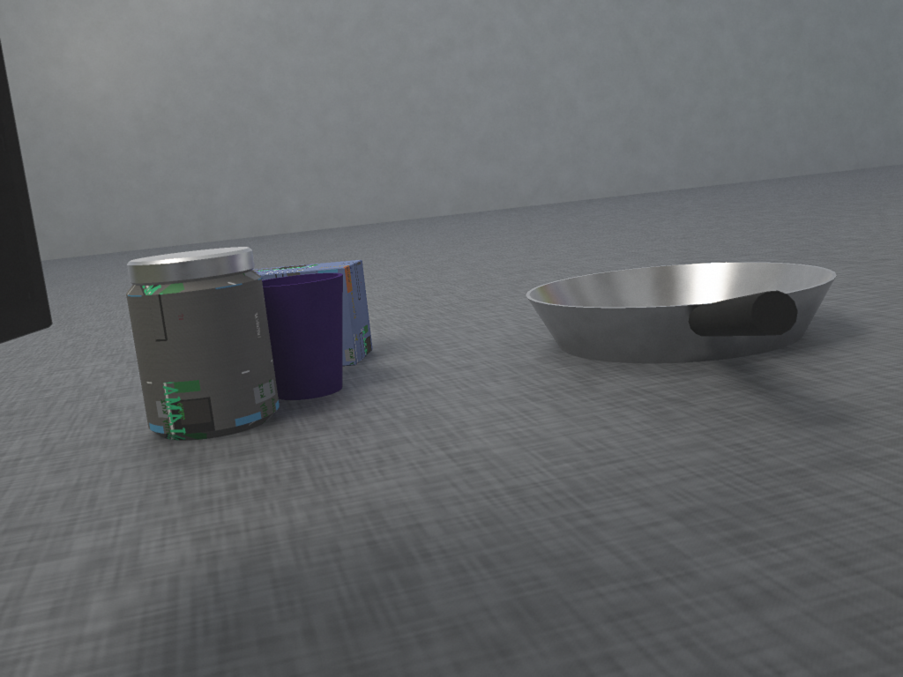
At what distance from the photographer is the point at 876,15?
418.8cm

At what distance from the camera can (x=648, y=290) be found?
0.81m

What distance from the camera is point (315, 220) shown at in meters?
3.58

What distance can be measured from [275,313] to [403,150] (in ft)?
10.26

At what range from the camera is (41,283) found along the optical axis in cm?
31.8

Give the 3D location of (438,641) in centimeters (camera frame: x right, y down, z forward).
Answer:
(-0.4, 9.6, 27.7)

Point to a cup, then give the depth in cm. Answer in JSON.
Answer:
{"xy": [306, 333], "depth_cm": 61.1}

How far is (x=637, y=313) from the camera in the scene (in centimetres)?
60.2

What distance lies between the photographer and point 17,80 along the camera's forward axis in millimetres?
3199

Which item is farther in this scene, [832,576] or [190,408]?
[190,408]

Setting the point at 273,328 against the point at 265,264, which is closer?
the point at 273,328

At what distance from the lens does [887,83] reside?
426.1 cm

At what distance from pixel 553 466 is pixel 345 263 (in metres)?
0.38

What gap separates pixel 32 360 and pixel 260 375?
489mm

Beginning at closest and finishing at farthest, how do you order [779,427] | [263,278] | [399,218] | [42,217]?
[779,427], [263,278], [42,217], [399,218]

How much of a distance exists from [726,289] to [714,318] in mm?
296

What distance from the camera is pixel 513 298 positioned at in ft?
3.37

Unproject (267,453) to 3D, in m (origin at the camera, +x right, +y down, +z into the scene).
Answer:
(-0.106, 0.066, 0.501)
